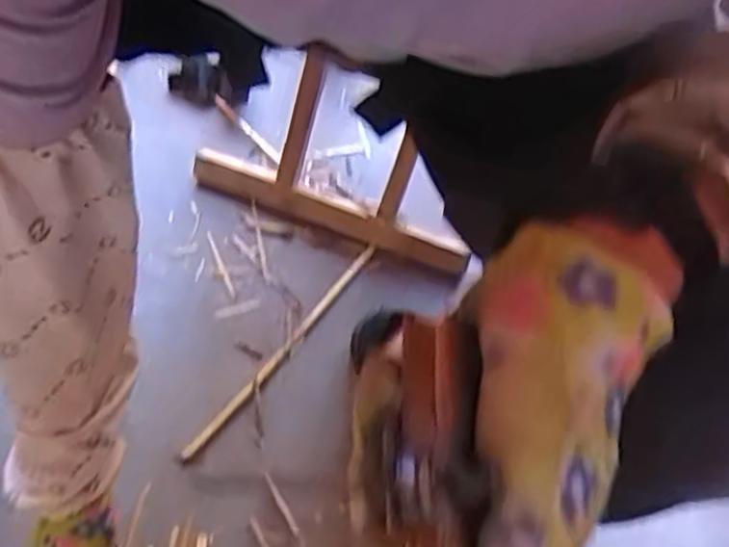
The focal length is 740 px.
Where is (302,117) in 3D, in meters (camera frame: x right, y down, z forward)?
(-0.063, -0.158, 0.759)

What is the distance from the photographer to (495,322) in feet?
0.775

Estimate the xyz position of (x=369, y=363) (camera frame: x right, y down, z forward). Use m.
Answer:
(0.002, 0.030, 0.246)

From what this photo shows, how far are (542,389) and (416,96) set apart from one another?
0.990 ft

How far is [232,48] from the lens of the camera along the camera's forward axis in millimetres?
531

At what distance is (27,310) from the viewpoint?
1.319ft

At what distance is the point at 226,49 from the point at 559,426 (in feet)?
1.339

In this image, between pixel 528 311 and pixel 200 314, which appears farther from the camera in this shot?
pixel 200 314

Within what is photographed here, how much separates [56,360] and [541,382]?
31.2 cm

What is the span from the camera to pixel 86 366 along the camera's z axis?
44.4 centimetres

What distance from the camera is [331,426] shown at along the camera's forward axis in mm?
720

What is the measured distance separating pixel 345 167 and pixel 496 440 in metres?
0.641

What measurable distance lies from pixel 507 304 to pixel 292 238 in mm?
569

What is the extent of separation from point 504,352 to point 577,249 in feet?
0.131

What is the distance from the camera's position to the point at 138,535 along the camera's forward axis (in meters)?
0.652

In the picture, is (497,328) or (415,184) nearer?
(497,328)

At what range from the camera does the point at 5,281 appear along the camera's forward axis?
384 millimetres

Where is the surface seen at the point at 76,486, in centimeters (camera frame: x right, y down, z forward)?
(-18.6, 13.8, 48.0)

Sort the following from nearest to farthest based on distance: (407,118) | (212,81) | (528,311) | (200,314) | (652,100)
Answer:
(528,311) < (652,100) < (407,118) < (200,314) < (212,81)

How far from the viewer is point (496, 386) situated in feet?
0.738

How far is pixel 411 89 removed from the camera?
0.480m

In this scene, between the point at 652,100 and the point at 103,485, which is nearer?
the point at 652,100

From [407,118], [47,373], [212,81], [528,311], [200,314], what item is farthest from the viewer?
[212,81]
